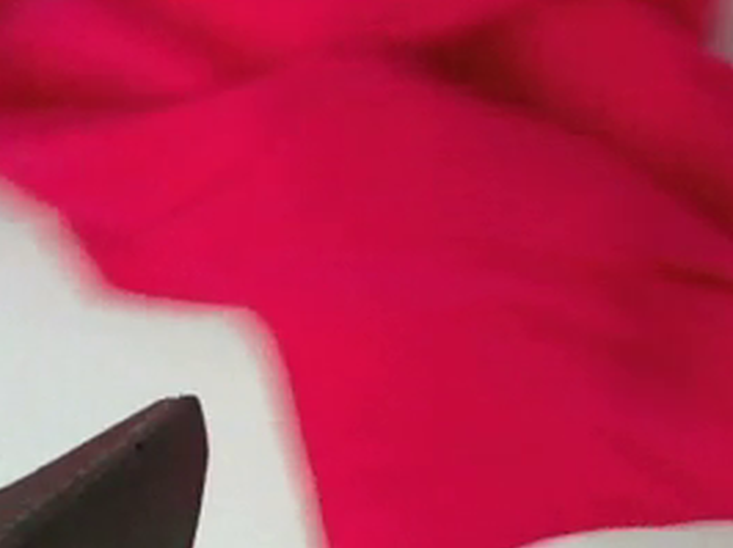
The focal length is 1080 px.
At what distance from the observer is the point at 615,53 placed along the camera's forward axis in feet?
1.104

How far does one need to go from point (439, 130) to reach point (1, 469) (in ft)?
0.782

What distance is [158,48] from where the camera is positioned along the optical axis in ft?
1.294

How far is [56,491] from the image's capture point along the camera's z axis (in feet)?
0.357

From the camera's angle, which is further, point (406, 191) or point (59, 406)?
point (59, 406)

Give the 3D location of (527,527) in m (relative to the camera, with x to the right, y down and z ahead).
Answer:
(0.057, 0.089, 0.373)

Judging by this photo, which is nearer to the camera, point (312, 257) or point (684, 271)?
point (684, 271)

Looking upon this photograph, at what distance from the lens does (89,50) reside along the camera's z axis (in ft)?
1.343

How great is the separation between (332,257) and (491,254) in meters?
0.061

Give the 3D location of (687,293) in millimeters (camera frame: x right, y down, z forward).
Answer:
(104, 6, 342)

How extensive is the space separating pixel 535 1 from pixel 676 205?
7.9 cm

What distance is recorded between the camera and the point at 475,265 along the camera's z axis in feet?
1.213

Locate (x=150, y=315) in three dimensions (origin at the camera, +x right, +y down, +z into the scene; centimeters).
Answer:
(-8.3, 1.6, 43.2)

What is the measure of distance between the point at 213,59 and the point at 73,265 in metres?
0.112

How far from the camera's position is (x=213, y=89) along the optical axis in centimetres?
39.0

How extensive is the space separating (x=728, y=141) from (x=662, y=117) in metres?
0.023

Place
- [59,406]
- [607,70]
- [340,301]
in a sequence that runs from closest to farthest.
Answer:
[607,70], [340,301], [59,406]

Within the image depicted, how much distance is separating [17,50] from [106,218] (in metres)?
0.074

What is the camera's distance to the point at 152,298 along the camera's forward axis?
1.406ft

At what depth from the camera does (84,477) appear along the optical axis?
11.2cm

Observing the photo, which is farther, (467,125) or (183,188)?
(183,188)

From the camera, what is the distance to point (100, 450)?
12.4cm

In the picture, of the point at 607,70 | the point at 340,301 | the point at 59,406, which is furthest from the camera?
the point at 59,406
